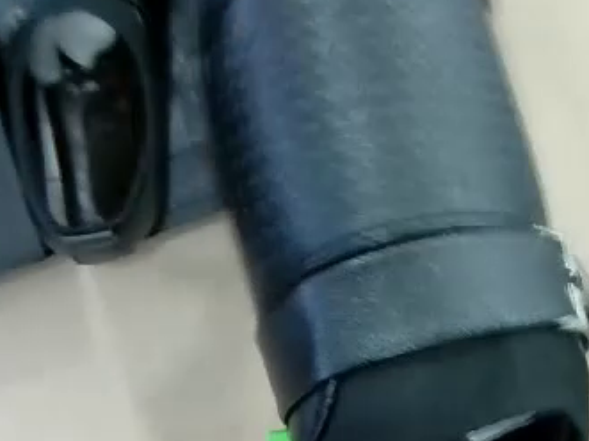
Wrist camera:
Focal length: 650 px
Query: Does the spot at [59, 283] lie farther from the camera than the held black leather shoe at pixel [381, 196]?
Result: yes
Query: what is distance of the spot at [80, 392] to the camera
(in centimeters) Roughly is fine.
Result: About 42 cm.
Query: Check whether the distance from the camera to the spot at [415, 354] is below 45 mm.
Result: no
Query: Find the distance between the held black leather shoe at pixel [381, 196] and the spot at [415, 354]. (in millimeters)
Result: roughly 31 mm
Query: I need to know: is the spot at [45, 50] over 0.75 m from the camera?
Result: no
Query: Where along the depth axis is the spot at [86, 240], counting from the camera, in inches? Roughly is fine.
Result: Looks like 11 in.
